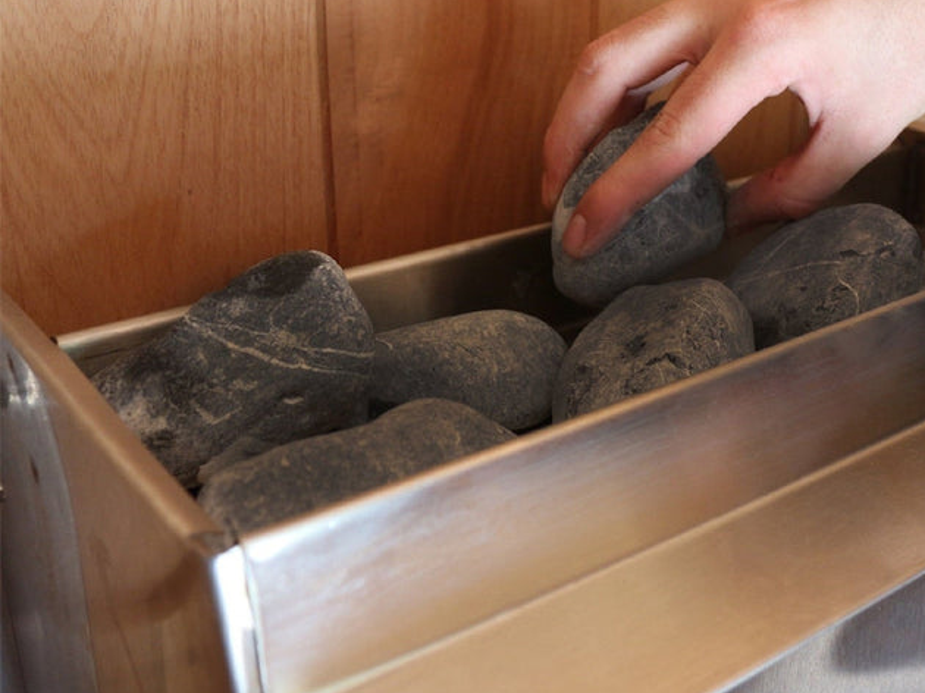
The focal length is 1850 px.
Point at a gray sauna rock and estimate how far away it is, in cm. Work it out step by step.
Location: (347, 463)
Edge pixels: (206, 507), (508, 430)
Size in the image = √((508 - 206)² + (507 - 430)²) = 312 px
Physical size ≈ 11.0 cm
Distance = focal length · physical size / size in the image = 1850 · 11.0 / 312 = 65.2 cm
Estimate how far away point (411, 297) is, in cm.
83.3
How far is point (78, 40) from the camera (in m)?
0.81
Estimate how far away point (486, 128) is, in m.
0.96
